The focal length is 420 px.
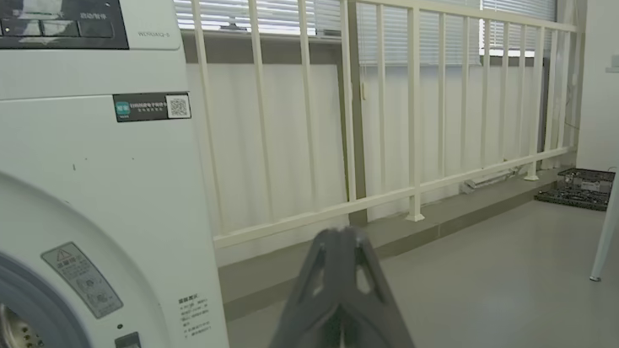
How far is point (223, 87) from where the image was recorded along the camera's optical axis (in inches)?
53.53

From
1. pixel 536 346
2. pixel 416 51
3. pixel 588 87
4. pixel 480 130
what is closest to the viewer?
pixel 536 346

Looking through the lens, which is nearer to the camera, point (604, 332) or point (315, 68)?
point (604, 332)

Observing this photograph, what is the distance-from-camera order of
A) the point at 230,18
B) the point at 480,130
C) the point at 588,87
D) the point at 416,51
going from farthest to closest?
the point at 588,87 > the point at 480,130 > the point at 416,51 > the point at 230,18

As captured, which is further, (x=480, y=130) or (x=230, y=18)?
(x=480, y=130)

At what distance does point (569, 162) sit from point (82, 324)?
2882 millimetres

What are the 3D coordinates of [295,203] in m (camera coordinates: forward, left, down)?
(1.565, 0.047, 0.111)

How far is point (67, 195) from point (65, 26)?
136 millimetres

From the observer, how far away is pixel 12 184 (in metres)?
0.341

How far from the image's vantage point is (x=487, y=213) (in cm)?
193.6

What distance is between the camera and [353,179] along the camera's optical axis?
5.458 ft

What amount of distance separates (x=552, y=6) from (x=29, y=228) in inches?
113.80

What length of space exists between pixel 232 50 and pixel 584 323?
51.83 inches

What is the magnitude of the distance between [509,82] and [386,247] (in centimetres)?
117.2

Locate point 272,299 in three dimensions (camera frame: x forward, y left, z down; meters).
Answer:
(1.390, 0.115, 0.410)

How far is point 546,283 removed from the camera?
1316 millimetres

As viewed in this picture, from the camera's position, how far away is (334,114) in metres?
1.650

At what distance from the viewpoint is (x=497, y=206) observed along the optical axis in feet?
6.504

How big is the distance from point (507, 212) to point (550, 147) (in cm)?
71.1

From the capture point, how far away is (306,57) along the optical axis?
4.582ft

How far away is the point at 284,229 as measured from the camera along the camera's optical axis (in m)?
1.444

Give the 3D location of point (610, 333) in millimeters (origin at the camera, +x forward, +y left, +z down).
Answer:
(1028, -795, 424)

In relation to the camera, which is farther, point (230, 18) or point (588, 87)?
point (588, 87)
